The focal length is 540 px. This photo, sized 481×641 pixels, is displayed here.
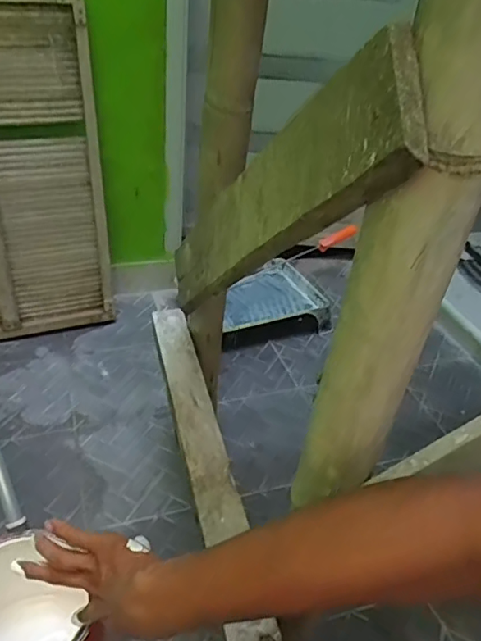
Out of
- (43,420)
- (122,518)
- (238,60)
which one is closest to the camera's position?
(238,60)

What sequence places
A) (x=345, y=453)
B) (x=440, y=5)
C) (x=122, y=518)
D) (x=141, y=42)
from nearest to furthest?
(x=440, y=5)
(x=345, y=453)
(x=122, y=518)
(x=141, y=42)

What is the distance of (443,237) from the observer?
30.0 centimetres

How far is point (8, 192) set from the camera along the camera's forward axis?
1.17 metres

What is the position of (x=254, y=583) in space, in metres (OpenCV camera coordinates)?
(0.009, 0.179, 0.367)

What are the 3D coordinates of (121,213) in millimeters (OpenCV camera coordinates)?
(-312, -281, 1428)

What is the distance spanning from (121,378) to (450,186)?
1021 mm

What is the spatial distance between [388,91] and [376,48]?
27 millimetres

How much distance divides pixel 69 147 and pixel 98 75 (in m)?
0.24

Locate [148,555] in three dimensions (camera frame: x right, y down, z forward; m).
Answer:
(-0.079, 0.202, 0.462)

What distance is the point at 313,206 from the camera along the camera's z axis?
0.36 metres

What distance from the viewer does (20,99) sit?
3.652 feet

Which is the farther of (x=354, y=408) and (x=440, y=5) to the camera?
(x=354, y=408)

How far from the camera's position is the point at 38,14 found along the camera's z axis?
1040 millimetres

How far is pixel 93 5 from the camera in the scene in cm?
126.7

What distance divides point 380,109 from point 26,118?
41.40 inches

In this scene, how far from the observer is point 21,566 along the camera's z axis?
537 mm

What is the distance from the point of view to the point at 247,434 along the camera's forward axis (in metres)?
1.13

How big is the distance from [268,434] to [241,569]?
0.79m

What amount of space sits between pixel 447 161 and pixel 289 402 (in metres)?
0.97

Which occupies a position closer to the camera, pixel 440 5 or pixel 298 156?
pixel 440 5

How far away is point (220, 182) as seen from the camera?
2.370ft

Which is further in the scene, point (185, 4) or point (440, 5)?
point (185, 4)
